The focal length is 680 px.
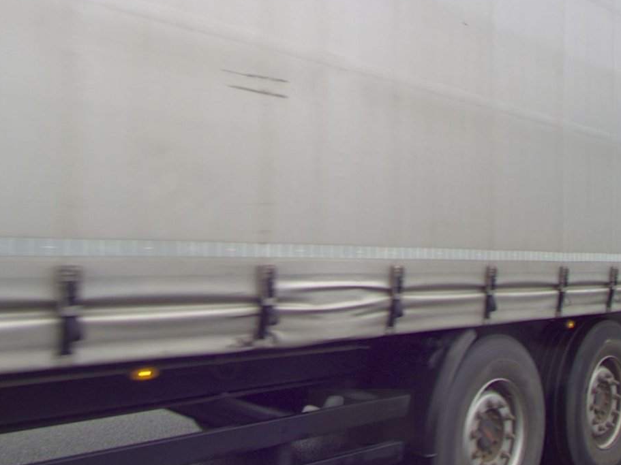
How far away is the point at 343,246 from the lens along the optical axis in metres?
2.60

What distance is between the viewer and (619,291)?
14.4ft

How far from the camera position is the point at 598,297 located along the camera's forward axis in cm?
418

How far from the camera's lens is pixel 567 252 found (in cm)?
388

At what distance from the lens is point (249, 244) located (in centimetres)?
231

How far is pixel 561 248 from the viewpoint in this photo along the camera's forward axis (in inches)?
151

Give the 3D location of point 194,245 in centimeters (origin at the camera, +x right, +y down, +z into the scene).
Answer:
(-38, 4, 218)

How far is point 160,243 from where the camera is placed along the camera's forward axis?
2.12 m

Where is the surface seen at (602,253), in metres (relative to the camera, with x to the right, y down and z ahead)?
(1.78, 0.13, 4.18)

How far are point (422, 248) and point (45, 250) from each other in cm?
164

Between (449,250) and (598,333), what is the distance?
5.83ft

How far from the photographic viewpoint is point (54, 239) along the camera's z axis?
1.88 metres

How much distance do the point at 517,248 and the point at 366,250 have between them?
3.90 feet

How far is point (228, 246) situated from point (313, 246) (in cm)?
37

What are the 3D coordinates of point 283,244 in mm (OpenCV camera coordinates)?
(-96, 40, 2409)

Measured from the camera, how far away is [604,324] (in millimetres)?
4452
